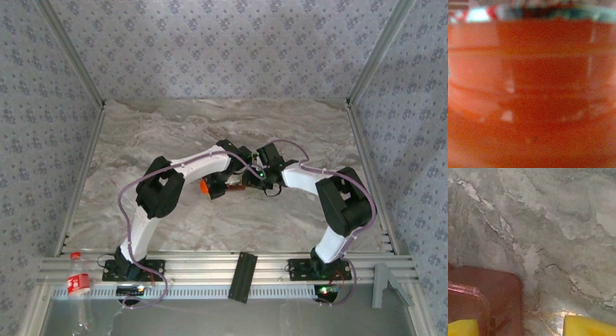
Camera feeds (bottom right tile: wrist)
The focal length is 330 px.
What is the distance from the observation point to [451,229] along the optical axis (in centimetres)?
12.3

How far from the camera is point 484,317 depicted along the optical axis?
3.87 inches

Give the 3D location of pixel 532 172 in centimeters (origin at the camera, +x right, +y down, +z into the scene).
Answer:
(0.0, -2.5, 10.2)

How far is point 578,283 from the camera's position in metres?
0.10

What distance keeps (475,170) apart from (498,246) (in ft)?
0.09

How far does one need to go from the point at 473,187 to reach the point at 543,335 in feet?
0.18

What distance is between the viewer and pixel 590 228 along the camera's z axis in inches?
3.84

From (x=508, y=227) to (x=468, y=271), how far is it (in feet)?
0.07

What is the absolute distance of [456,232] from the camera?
12.2 cm

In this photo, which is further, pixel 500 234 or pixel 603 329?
pixel 500 234

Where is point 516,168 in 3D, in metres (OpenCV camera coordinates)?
(-0.005, -0.027, 0.104)

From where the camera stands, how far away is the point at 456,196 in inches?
4.63

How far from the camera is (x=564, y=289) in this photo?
107mm

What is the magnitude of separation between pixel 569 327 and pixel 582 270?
21 mm

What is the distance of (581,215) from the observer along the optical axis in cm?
9.8

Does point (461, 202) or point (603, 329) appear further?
point (461, 202)

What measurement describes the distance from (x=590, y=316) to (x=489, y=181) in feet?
0.18

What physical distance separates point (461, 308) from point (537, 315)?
0.03 metres

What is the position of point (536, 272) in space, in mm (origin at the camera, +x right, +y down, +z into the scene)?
(1, 6, 110)

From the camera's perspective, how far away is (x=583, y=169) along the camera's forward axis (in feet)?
0.31
